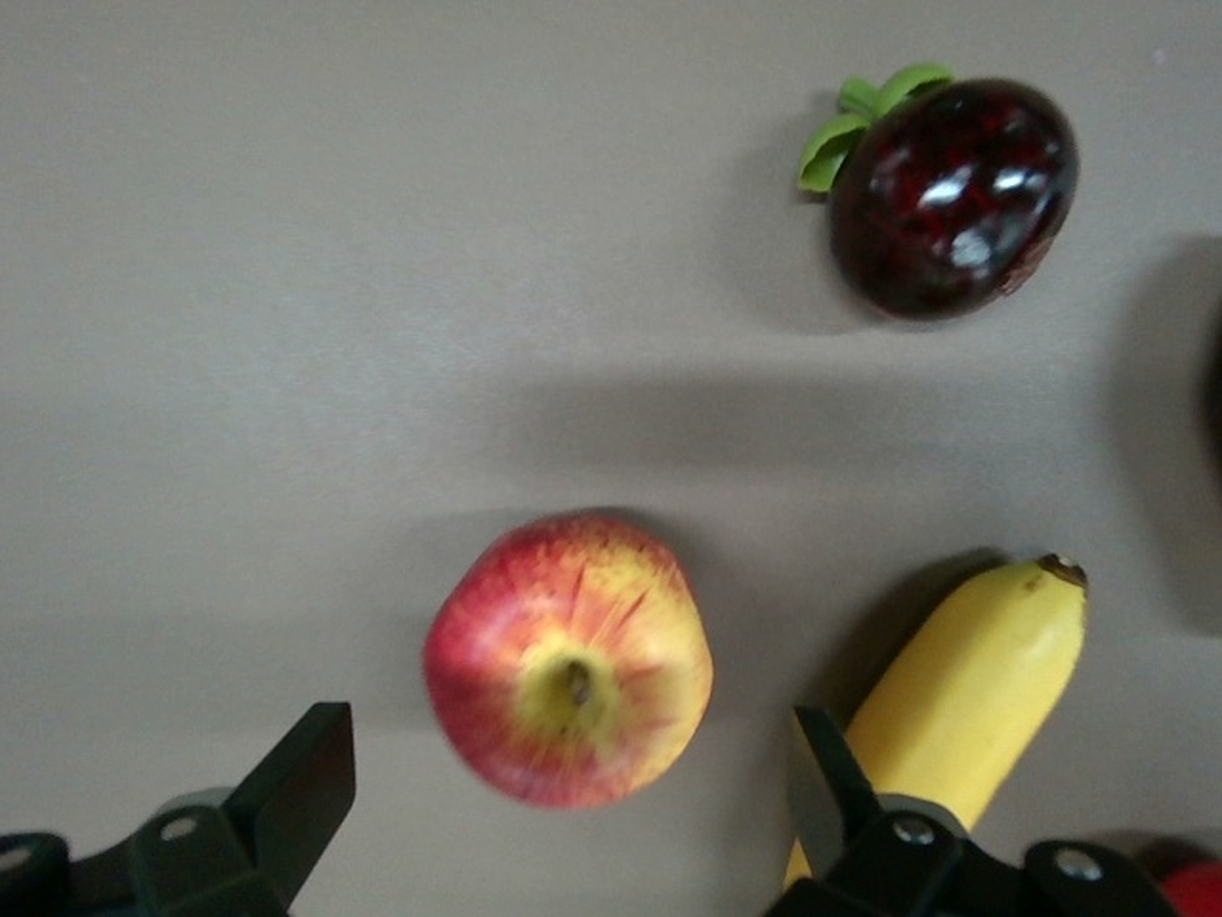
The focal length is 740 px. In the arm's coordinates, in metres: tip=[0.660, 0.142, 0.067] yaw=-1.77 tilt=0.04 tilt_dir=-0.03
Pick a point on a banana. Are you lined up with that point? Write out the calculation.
Banana: at (940, 734)
Where the gripper would land: (575, 719)
Gap right in the image ~ 0.100 m
Gap up in the image ~ -0.016 m
Image right, in the arm's axes = (cos(yaw), sin(yaw)) = (cos(-1.77), sin(-1.77)) = (-0.198, -0.980)
Image up, in the arm's axes = (-sin(yaw), cos(yaw)) = (0.980, -0.198)
Move = gap right * image right + gap up * image up = 0.100 * (-0.198, -0.980) + (-0.016) * (0.980, -0.198) = (-0.035, -0.095) m
Goal = tip + move = (0.660, 0.142) + (-0.035, -0.095) = (0.625, 0.047) m
Length of the move = sqrt((-0.035)**2 + (-0.095)**2) = 0.101 m
Lined up (within 0.02 m)? 0.101 >= 0.02, so no
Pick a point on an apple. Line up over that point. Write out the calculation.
Apple: at (566, 650)
Where the gripper would land: (575, 719)
Gap right in the image ~ -0.002 m
Gap up in the image ~ 0.018 m
Image right, in the arm's axes = (cos(yaw), sin(yaw)) = (cos(-1.77), sin(-1.77)) = (-0.198, -0.980)
Image up, in the arm's axes = (-sin(yaw), cos(yaw)) = (0.980, -0.198)
Move = gap right * image right + gap up * image up = -0.002 * (-0.198, -0.980) + 0.018 * (0.980, -0.198) = (0.018, -0.002) m
Goal = tip + move = (0.660, 0.142) + (0.018, -0.002) = (0.678, 0.140) m
Length of the move = sqrt(0.018**2 + (-0.002)**2) = 0.018 m
Lined up to begin with (within 0.02 m)? 0.018 < 0.02, so yes
